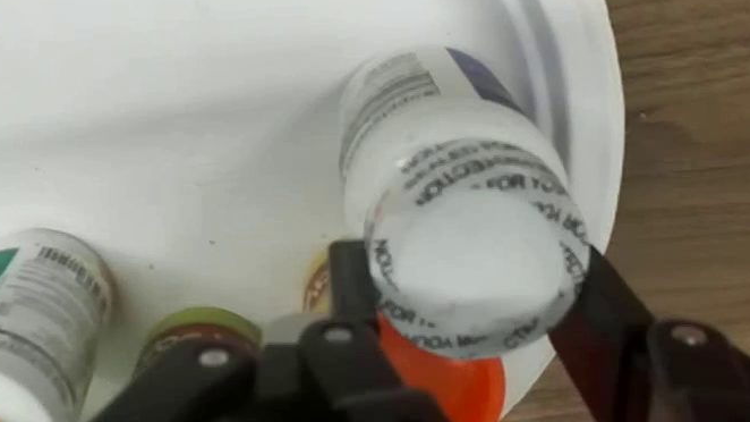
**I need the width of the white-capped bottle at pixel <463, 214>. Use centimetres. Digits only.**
3.9

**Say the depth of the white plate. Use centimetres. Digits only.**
21.0

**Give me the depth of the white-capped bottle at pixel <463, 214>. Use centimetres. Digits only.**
14.3

